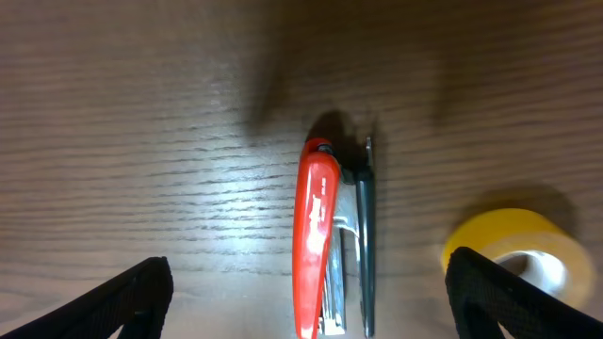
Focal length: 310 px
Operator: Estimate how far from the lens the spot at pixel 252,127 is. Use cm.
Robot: Seen from the camera, the spot at pixel 252,127 lies at a depth of 13.4 cm.
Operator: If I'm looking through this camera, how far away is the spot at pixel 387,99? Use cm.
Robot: The spot at pixel 387,99 sits 12.5 cm from the camera.
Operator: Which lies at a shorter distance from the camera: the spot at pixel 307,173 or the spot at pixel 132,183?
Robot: Between the spot at pixel 307,173 and the spot at pixel 132,183, the lens is nearest to the spot at pixel 307,173.
